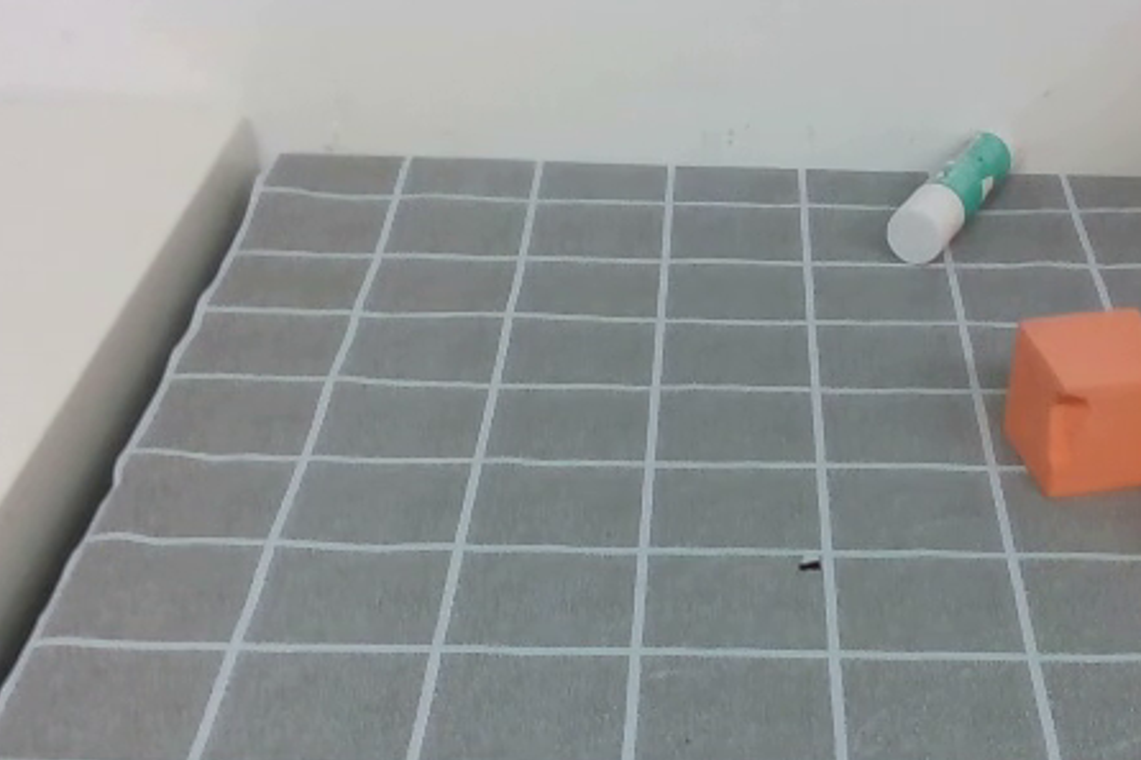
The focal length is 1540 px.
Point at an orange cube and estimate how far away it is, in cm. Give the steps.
Position in the image: (1101, 387)
Edges: (1098, 313), (1098, 490)
Size in pixels = 490 − 313 = 177 px
Actual size ≈ 4.9 cm
Distance = focal length × actual size ÷ size in pixels = 1540 × 4.9 ÷ 177 = 42.6 cm
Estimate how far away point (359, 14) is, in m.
0.55
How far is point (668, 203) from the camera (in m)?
0.56
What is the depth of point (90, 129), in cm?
55.8
